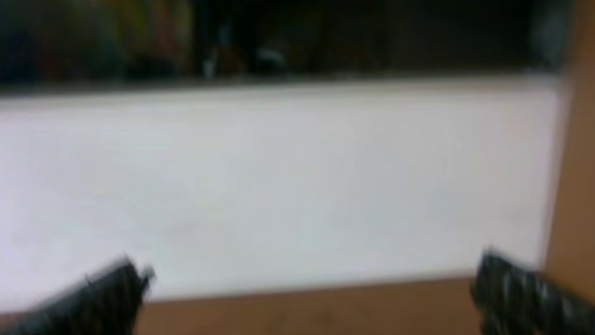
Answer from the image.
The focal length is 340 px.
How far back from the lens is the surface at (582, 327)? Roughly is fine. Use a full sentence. Along the camera's viewing axis, the surface at (582, 327) is 0.06 meters out.
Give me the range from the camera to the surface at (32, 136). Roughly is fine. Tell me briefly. The camera depth at the surface at (32, 136) is 0.53 meters.
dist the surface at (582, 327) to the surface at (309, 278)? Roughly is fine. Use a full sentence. The real-world distance between the surface at (582, 327) and the surface at (309, 278) is approximately 0.62 meters.
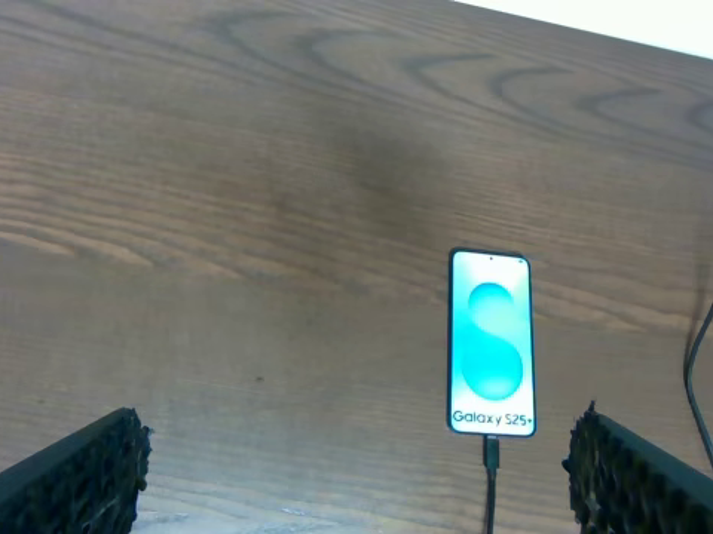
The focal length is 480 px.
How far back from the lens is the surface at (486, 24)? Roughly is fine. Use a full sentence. Along the camera's viewing axis, the surface at (486, 24) is 0.53 meters out.
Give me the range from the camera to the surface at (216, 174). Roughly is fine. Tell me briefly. The camera depth at the surface at (216, 174) is 0.43 meters.
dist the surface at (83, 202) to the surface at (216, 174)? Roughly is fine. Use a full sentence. The real-world distance between the surface at (83, 202) and the surface at (216, 174) is approximately 0.11 meters.
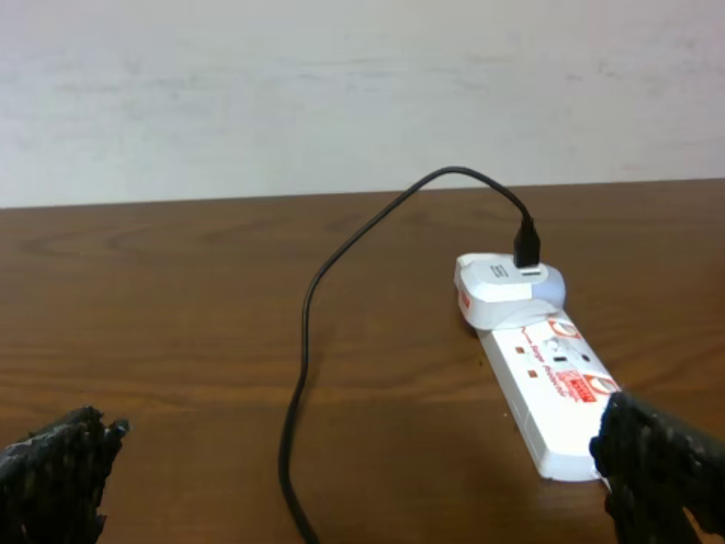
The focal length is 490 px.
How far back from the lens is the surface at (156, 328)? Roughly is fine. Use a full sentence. Along the camera's viewing axis, the surface at (156, 328) is 0.39 meters out.
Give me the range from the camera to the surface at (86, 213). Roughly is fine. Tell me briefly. The camera depth at the surface at (86, 213) is 0.58 meters.
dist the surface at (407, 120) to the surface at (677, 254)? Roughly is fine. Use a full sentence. The real-world distance between the surface at (407, 120) and the surface at (677, 254) is approximately 0.31 meters.
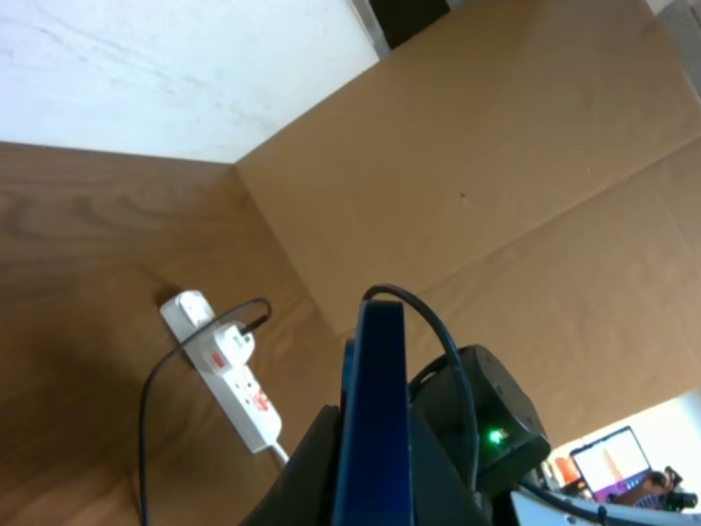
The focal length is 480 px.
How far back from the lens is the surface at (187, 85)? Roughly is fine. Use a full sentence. Along the camera's viewing axis, the surface at (187, 85) is 0.58 meters out.
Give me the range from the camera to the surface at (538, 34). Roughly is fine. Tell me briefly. The camera depth at the surface at (538, 34) is 0.79 meters.
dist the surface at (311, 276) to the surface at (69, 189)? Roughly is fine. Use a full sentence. The real-world distance between the surface at (311, 276) and the surface at (69, 189) is approximately 0.51 meters.
